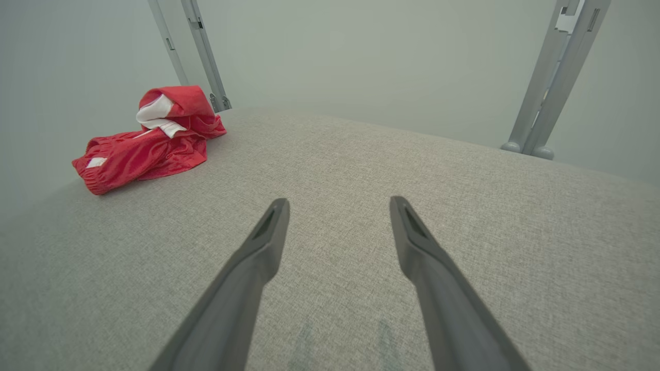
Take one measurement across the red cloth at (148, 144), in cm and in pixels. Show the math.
Actual size ≈ 17.0 cm
Opposite edges: (87, 187), (208, 104)
Size in pixels = √((208 - 87)² + (187 - 104)²) = 147 px
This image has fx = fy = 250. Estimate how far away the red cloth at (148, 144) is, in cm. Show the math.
Depth = focal length × actual size / size in pixels = 250 × 17.0 / 147 = 28.9 cm
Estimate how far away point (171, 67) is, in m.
0.825
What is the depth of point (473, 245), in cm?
19.6
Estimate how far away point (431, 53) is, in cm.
55.8
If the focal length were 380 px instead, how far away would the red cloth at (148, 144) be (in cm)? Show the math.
Depth = focal length × actual size / size in pixels = 380 × 17.0 / 147 = 43.9 cm
